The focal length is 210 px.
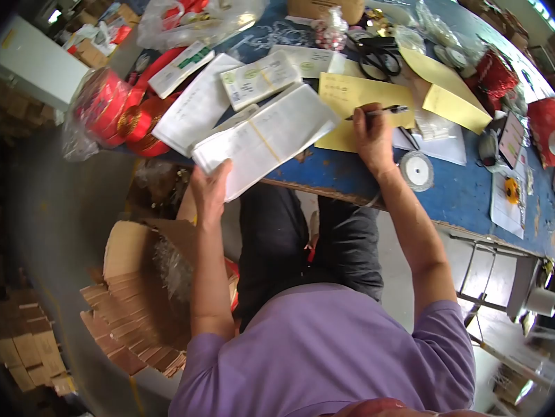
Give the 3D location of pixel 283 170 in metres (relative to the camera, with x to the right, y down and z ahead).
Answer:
(0.011, -0.070, 0.399)

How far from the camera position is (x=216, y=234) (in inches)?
14.17

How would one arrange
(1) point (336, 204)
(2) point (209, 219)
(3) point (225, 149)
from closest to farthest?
(2) point (209, 219)
(3) point (225, 149)
(1) point (336, 204)

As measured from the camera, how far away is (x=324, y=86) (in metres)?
0.378

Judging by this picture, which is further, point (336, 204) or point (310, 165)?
point (336, 204)

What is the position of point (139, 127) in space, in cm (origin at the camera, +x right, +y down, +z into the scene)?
(-29.9, -17.3, 36.6)

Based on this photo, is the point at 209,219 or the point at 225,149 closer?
the point at 209,219

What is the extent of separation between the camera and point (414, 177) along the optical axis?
0.358 meters

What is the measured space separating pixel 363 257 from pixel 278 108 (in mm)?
384

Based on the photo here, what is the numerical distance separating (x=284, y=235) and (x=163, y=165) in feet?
2.365

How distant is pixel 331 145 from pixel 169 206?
878 millimetres

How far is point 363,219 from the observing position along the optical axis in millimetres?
485

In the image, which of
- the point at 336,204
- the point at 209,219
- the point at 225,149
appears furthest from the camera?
the point at 336,204

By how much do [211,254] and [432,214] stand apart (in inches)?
17.22

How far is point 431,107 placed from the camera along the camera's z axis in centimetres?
30.3

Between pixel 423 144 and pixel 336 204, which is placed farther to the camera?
pixel 336 204

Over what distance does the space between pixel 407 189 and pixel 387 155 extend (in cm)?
7.1

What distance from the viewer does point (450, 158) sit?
1.144 ft

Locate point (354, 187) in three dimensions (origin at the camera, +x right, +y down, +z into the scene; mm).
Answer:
(144, -39, 381)

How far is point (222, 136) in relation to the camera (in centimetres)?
36.9

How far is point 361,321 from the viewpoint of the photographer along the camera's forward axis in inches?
8.78

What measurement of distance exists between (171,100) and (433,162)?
59.1 centimetres

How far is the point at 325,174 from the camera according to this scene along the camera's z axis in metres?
0.387
